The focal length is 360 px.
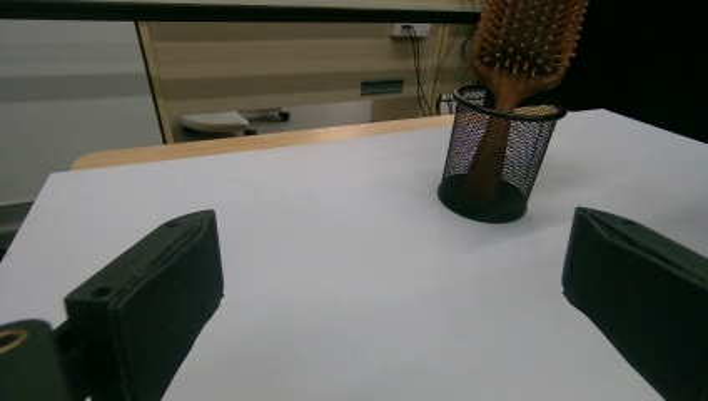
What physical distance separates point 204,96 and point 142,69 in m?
0.215

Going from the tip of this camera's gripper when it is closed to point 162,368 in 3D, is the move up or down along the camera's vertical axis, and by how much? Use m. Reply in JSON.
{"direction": "down", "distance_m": 0.024}

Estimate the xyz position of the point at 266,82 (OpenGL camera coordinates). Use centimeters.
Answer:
(-34.4, 46.1, -141.1)

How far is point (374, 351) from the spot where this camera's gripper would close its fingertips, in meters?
0.115

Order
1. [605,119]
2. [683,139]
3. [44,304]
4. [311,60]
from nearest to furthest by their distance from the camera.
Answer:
1. [44,304]
2. [683,139]
3. [605,119]
4. [311,60]

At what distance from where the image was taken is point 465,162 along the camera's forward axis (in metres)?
0.305

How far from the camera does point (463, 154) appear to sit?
30.4cm

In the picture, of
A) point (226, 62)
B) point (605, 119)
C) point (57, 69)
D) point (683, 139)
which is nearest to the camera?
point (683, 139)

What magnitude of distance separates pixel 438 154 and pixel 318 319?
280 mm

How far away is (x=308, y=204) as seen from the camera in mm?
326

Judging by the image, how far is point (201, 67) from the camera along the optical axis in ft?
4.223

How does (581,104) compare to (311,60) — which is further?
(311,60)

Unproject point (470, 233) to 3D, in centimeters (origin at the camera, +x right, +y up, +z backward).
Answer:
(9.6, -2.7, -30.0)

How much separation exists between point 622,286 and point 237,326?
0.190 m

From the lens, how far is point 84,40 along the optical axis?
1087 millimetres

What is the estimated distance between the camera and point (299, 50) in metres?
1.397

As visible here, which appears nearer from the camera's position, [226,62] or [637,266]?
[637,266]

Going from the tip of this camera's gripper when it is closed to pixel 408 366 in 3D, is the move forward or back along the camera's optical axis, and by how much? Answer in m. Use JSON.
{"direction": "forward", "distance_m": 0.080}

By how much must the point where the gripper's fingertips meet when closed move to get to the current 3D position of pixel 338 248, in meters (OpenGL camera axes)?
(-0.022, -0.028, -0.162)

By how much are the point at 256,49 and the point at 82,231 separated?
47.88 inches

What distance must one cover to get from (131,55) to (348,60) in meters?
0.779

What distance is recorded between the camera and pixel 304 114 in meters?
2.156

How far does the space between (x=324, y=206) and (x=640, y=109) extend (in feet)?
3.322

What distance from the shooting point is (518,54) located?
305 mm

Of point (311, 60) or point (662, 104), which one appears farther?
point (311, 60)

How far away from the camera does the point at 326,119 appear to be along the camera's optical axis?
7.190 feet

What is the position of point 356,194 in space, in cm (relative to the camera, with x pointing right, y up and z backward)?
(0.2, 0.6, -34.6)
